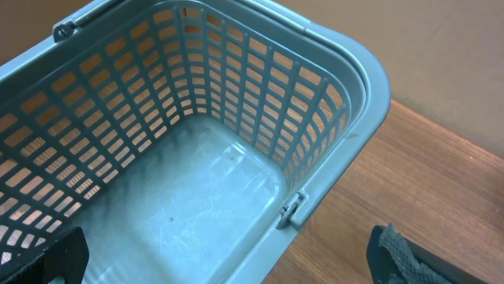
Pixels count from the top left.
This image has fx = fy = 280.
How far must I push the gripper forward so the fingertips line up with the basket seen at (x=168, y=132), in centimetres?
Estimated 38.5 centimetres.
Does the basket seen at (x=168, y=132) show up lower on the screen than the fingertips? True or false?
False.
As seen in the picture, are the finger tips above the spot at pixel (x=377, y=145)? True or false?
False.
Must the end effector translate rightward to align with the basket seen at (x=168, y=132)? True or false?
false
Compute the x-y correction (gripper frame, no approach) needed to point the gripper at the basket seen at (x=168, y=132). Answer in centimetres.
It's 10.8 centimetres left and 13.0 centimetres down.
